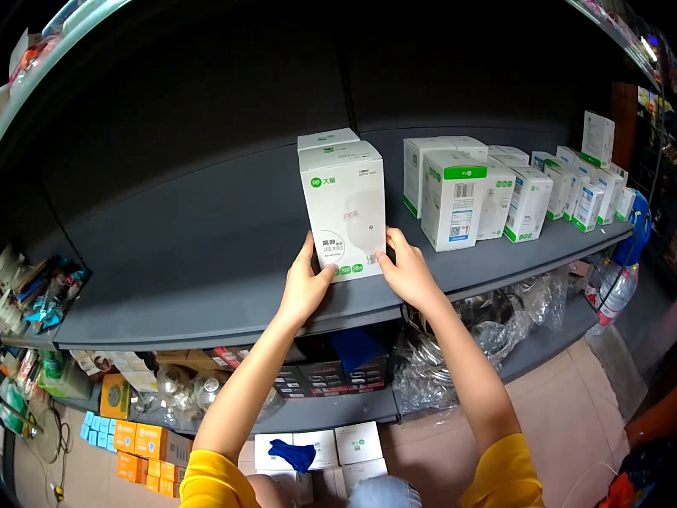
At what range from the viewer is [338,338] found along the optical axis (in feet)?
1.709

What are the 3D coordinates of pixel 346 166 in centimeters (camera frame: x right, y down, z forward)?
(1.0, -10.8, 31.0)

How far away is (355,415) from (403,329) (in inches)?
10.72

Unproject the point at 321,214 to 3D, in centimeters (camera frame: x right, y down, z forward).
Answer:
(-2.2, -5.2, 34.0)

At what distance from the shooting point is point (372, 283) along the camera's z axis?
0.402m

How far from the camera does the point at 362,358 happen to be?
533mm

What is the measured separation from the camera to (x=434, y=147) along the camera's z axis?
0.452 m

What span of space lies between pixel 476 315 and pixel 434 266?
0.871 feet

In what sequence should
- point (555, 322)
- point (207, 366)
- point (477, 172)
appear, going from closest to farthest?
1. point (477, 172)
2. point (555, 322)
3. point (207, 366)

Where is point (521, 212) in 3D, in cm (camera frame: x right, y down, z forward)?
(34.6, -7.8, 40.2)

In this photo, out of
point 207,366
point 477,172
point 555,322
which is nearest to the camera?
point 477,172

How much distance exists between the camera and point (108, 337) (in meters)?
0.375

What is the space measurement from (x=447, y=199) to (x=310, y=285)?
25.3 centimetres

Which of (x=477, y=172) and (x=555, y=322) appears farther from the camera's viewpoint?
(x=555, y=322)

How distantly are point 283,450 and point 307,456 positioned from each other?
59 millimetres

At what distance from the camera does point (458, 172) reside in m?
0.357

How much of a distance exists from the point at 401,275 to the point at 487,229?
24.6cm

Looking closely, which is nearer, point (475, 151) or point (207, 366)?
point (475, 151)

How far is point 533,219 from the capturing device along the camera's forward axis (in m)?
0.402

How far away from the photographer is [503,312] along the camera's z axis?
0.527 m

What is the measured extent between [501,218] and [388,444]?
2.335 feet

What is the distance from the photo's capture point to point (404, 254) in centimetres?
33.1
